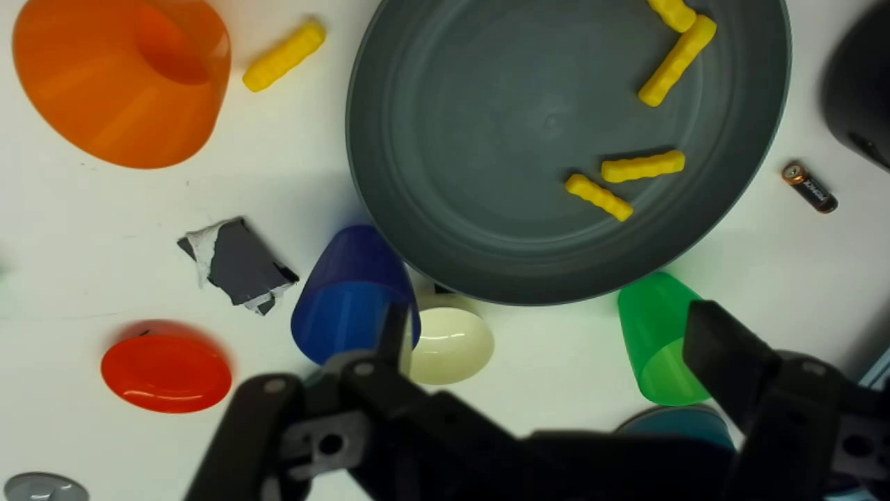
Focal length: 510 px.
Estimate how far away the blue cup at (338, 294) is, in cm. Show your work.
Actual size ≈ 6.7 cm
Opposite edges: (297, 303), (409, 280)
Size in pixels = √((409 - 297)² + (303 - 280)²) = 114 px
Distance = focal length × actual size / size in pixels = 510 × 6.7 / 114 = 30.0 cm
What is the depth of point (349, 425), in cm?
11.3
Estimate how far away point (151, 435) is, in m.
0.47
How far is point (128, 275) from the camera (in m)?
0.36
